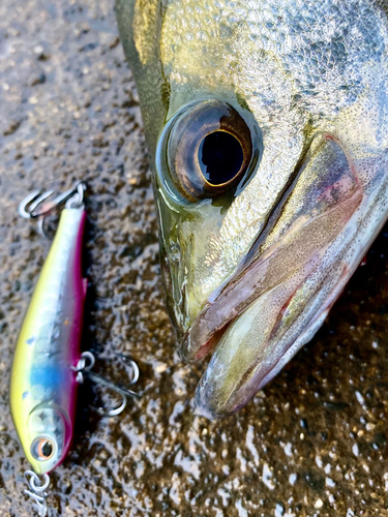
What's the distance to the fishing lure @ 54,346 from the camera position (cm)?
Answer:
15.7 centimetres
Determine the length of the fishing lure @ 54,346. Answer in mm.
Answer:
83 millimetres
